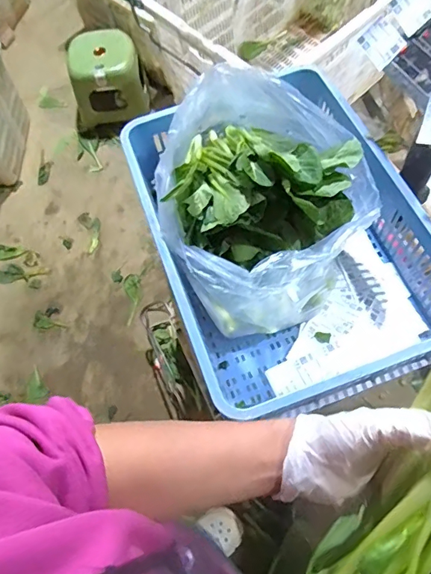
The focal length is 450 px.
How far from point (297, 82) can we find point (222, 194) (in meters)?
0.298

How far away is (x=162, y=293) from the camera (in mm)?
1540

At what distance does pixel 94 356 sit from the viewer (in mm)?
1544

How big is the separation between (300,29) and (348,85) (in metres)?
0.380

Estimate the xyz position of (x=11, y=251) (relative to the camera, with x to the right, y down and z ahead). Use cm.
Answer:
(-76.9, -13.5, 169.7)

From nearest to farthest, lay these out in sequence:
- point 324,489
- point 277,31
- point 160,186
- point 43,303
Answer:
point 324,489 < point 160,186 < point 277,31 < point 43,303

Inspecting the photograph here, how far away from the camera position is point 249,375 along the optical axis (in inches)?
31.27

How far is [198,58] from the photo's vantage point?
3.718 ft

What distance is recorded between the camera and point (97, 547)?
0.831 ft

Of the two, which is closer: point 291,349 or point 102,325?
point 291,349

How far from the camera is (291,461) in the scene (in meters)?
0.321

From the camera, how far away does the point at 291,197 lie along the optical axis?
0.740 metres

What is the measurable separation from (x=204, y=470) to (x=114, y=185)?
1637 mm

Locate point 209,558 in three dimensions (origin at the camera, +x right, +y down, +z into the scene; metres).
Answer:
(-0.006, 0.298, 0.494)

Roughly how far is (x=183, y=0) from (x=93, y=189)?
828 mm

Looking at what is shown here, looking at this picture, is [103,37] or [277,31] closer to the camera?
[277,31]

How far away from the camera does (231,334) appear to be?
0.806 metres

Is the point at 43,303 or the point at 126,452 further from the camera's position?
the point at 43,303

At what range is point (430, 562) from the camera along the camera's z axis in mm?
269

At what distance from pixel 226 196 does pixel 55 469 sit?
1.862ft

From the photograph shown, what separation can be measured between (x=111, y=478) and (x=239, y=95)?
691mm

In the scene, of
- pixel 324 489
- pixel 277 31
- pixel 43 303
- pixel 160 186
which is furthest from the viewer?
pixel 43 303

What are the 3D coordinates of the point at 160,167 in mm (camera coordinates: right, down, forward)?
(-96, -209, 789)
